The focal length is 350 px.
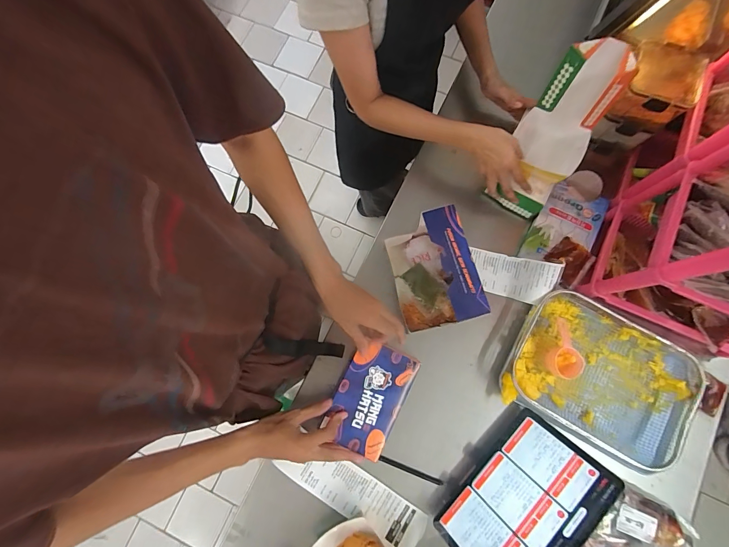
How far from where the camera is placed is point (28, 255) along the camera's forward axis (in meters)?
0.178

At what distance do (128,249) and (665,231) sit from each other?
647 millimetres

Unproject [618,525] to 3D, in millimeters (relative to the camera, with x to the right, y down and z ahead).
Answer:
(394, 391, 537)

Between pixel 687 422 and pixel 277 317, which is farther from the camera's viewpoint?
pixel 687 422

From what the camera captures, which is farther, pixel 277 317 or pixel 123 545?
pixel 123 545

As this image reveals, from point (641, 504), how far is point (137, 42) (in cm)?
83.9

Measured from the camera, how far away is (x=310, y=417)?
1.756 feet

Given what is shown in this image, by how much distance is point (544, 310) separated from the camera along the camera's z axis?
638mm

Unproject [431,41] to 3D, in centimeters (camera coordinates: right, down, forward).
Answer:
(12.3, -42.4, 63.5)

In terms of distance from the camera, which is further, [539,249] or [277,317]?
[539,249]

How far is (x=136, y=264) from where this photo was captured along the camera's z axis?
0.243 metres

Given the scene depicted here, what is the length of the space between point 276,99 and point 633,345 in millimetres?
704

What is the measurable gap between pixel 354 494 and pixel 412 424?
0.150 meters

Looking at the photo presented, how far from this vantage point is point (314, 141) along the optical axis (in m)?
1.609

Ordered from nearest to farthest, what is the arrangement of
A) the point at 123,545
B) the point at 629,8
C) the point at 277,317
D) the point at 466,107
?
1. the point at 277,317
2. the point at 629,8
3. the point at 466,107
4. the point at 123,545

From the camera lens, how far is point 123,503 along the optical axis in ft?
1.339

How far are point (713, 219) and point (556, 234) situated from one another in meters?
0.225

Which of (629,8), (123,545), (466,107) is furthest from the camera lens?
(123,545)

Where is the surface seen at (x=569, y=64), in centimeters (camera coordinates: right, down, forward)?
(31.9, -32.6, 54.1)

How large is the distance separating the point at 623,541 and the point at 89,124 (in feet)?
2.683

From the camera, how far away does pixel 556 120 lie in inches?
24.14

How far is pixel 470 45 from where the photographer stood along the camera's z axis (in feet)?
2.212

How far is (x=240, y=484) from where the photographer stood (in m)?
1.310
